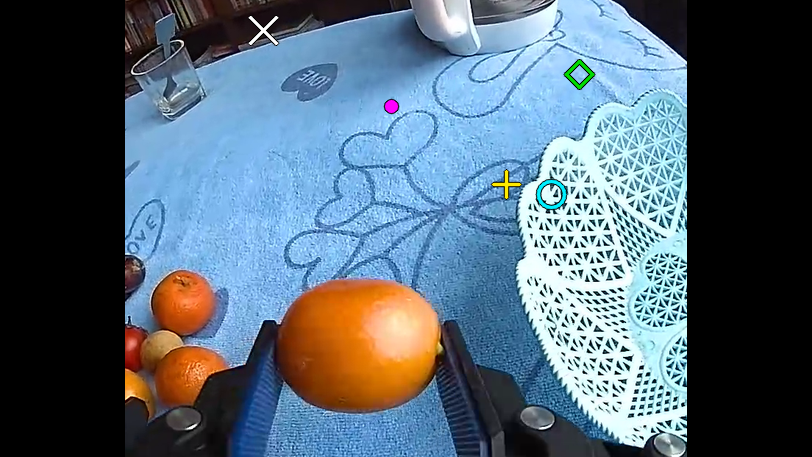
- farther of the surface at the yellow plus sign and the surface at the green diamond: The surface at the green diamond.
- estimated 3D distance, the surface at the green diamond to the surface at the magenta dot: 15.9 cm.
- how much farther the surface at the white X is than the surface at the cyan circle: 162.3 cm.
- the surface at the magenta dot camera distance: 36.0 cm.
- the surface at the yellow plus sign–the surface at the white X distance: 190.7 cm.
